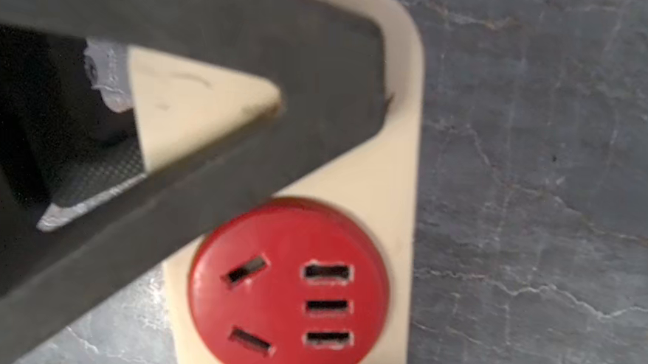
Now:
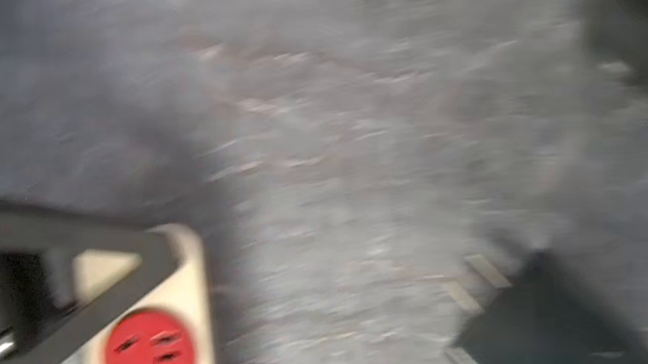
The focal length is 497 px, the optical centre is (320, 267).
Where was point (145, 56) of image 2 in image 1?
out of view
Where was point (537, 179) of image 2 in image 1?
out of view
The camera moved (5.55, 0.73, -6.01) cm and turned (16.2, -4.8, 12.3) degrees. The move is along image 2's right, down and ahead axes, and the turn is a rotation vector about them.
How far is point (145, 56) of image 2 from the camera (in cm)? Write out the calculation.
Same point in image 1: out of view, so can't triangulate
Estimated depth ≈ 23.9 cm
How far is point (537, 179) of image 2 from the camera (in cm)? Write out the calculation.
Same point in image 1: out of view, so can't triangulate
Estimated depth ≈ 18.8 cm
